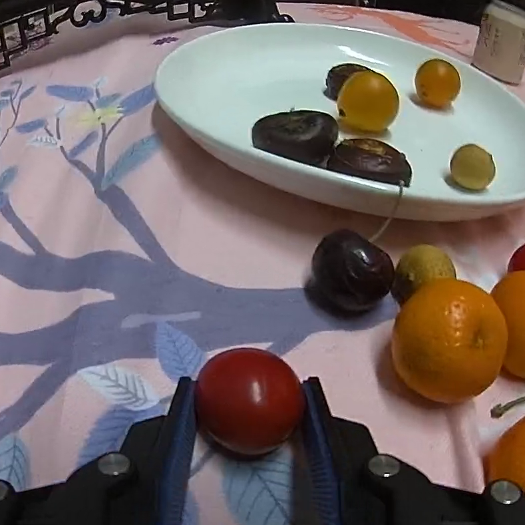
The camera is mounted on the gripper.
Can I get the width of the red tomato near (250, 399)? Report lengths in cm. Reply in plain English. Measured across, the red tomato near (250, 399) comes to 3.0 cm.
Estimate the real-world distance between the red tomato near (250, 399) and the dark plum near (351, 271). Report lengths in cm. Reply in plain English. Straight-line distance, the red tomato near (250, 399) to the dark plum near (351, 271): 5.8 cm.
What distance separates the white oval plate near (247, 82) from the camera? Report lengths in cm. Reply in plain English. The distance between the lens and the white oval plate near (247, 82) is 26.8 cm.
